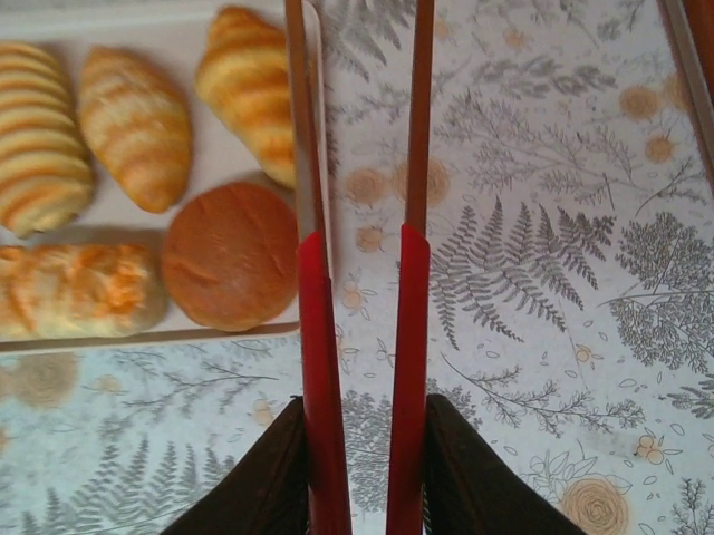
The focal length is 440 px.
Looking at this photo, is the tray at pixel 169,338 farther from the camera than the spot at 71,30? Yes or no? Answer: no
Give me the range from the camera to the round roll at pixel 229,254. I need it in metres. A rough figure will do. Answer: 0.25 m
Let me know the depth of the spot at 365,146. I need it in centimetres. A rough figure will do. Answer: 32 cm
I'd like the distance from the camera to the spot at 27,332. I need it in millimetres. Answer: 260 mm
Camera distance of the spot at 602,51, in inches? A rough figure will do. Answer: 13 in
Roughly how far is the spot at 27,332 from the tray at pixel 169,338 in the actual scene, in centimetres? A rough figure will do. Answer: 8 cm
